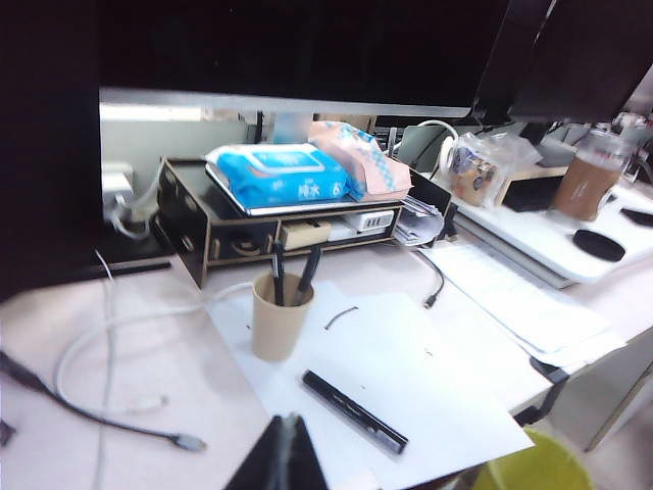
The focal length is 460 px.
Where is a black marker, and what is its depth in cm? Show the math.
Location: (339, 400)
Edges: (303, 377), (404, 448)
Size in the image = √((404 − 303)² + (448 − 377)²) = 123 px
Physical size ≈ 13.6 cm
Depth = focal length × physical size ÷ size in the image = 460 × 13.6 ÷ 123 = 50.9 cm
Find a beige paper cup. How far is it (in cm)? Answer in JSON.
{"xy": [278, 324], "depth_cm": 53.0}
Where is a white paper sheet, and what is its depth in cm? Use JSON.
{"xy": [561, 332], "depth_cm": 77.1}
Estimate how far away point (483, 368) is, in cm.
65.0
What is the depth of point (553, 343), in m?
0.735
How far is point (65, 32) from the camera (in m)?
0.432
